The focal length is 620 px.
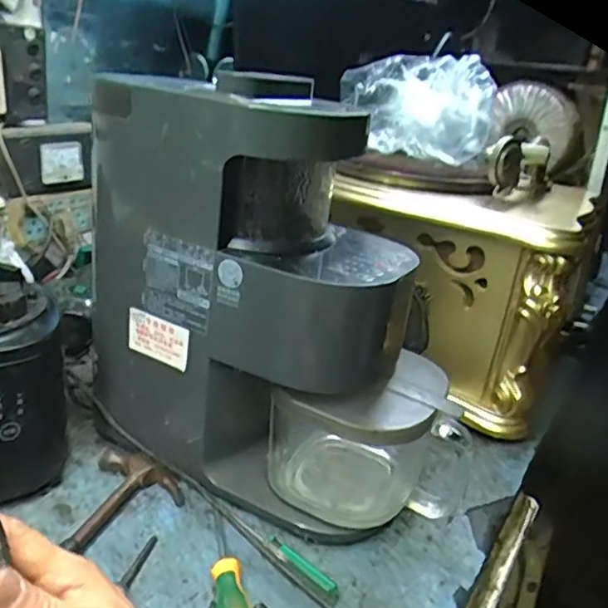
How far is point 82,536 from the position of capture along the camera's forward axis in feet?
1.751

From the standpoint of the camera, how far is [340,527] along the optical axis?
56.6 cm

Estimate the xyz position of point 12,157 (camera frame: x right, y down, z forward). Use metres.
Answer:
(-0.415, -0.208, 0.881)

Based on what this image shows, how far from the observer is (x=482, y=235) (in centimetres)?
75.0

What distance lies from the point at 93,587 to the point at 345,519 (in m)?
0.279

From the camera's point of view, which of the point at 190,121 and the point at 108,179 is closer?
the point at 190,121

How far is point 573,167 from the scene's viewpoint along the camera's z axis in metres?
1.290

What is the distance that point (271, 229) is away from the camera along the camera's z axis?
0.545 metres

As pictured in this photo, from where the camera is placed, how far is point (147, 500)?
1.977 feet

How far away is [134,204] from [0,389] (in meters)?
0.194

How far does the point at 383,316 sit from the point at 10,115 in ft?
2.138

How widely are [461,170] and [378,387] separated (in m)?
0.421

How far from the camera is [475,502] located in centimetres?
65.9

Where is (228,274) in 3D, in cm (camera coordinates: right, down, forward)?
(-6.4, -2.5, 52.5)

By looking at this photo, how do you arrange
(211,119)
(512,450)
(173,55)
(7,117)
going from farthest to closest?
(173,55) > (7,117) > (512,450) > (211,119)

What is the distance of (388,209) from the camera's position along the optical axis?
80.7 cm

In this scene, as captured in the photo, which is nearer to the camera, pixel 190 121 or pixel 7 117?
pixel 190 121

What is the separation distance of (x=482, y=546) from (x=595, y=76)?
1.025 meters

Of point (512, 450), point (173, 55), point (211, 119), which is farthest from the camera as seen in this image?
point (173, 55)

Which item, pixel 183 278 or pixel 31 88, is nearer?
pixel 183 278

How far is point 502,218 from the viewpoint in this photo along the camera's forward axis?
2.402 ft

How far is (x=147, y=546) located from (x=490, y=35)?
6.969ft

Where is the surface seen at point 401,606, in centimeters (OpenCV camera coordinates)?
(8.2, 25.4, 52.1)
